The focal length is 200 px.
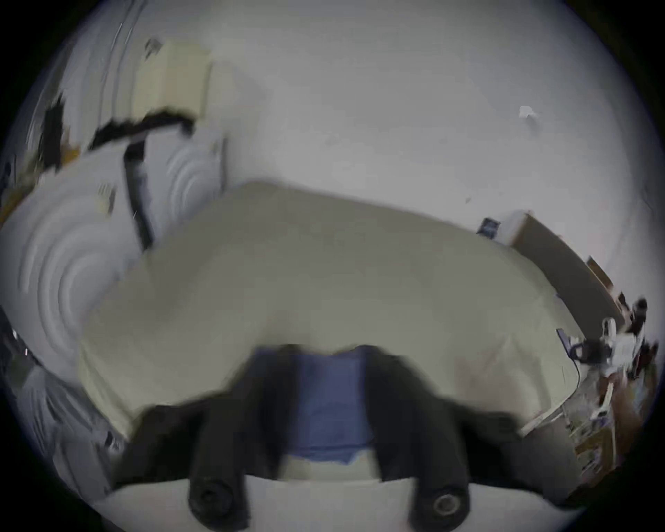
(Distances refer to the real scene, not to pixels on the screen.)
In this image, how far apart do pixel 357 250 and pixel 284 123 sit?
2.796ft

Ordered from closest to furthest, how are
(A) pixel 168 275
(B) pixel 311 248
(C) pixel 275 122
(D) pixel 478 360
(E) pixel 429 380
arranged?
(E) pixel 429 380 → (D) pixel 478 360 → (A) pixel 168 275 → (B) pixel 311 248 → (C) pixel 275 122

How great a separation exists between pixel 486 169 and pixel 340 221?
107.6 centimetres

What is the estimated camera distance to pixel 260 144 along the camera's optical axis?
95.3cm

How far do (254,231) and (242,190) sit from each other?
0.510 meters

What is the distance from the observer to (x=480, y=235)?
1.117 meters

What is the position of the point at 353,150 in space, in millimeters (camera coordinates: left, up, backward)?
(-112, 647, -968)

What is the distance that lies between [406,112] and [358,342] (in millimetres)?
1140

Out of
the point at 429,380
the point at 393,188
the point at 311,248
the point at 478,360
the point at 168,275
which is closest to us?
the point at 429,380

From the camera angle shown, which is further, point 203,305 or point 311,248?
point 311,248

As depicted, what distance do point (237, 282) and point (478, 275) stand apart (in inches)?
34.40

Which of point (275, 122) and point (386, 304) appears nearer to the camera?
point (386, 304)

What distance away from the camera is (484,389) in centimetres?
30.1

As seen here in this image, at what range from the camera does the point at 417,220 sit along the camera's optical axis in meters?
1.036

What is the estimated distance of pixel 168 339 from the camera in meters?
0.295

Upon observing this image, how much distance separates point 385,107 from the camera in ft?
2.630

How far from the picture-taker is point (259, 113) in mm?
837

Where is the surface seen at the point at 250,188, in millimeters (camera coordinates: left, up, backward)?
(488, 466, -1042)

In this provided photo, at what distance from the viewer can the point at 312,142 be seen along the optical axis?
0.951 metres

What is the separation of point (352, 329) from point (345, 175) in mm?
930

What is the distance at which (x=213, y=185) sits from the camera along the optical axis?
2.980ft

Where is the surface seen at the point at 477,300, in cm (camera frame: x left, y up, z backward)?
(-49.1, -11.5, -54.3)
